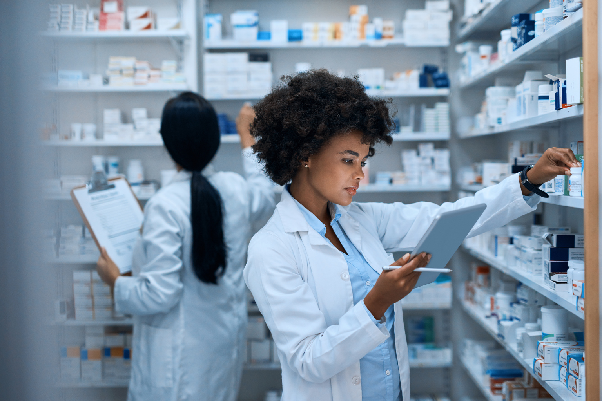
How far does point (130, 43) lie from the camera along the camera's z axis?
3.30 meters

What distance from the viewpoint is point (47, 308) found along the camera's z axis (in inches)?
12.3

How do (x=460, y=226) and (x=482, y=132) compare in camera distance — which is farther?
(x=482, y=132)

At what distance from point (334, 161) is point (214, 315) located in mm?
1137

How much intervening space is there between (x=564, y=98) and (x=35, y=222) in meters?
1.67

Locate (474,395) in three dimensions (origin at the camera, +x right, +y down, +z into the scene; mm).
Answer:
(1375, 1542, 3242)

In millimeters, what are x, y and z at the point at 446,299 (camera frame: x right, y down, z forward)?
(1075, 732, 3018)

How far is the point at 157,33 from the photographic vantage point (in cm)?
296

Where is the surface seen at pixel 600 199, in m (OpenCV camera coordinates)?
(0.92, 0.00, 1.26)

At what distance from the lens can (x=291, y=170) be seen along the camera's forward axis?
4.37ft

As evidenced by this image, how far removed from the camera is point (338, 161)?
1278mm

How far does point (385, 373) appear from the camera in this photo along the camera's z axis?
1283 mm

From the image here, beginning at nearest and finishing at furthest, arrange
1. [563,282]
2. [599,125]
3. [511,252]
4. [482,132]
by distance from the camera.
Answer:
[599,125], [563,282], [511,252], [482,132]

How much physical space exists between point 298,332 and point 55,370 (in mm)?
839

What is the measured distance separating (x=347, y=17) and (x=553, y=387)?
2.90 m

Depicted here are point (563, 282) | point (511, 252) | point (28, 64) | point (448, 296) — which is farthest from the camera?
point (448, 296)

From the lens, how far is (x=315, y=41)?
9.73 feet

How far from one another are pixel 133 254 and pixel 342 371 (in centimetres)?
125

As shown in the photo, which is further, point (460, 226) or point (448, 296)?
point (448, 296)

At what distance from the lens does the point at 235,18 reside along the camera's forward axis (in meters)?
3.00

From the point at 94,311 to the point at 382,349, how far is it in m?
2.33

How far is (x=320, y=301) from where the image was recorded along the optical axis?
4.01ft

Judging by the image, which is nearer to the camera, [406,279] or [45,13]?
[45,13]
